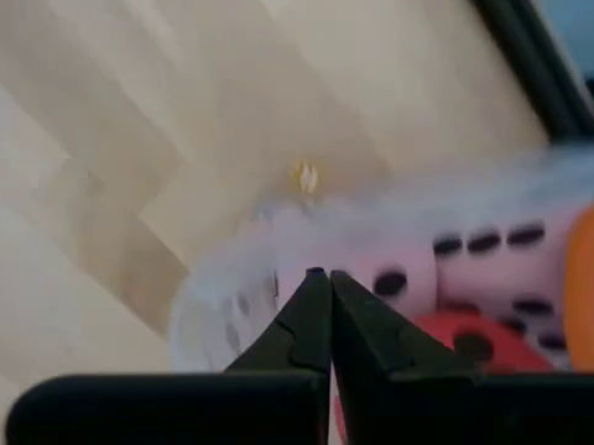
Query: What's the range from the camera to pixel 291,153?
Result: 25 centimeters
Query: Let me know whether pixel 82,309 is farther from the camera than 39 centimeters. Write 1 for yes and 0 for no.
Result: 0
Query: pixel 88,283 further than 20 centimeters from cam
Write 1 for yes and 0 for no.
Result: 1
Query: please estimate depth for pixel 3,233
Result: 24 centimeters
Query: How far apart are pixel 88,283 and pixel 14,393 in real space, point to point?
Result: 9 centimeters
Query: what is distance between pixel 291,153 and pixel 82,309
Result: 17 centimeters
